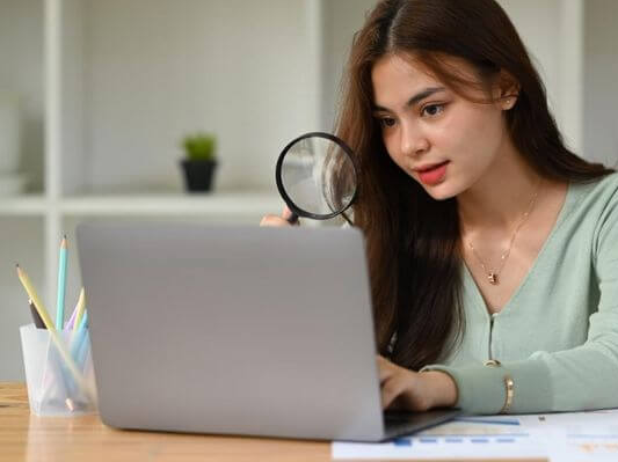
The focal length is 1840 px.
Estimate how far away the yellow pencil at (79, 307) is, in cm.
213.1
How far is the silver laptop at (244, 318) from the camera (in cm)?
189.0
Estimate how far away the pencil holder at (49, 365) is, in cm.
210.0
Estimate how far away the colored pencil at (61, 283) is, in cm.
215.3
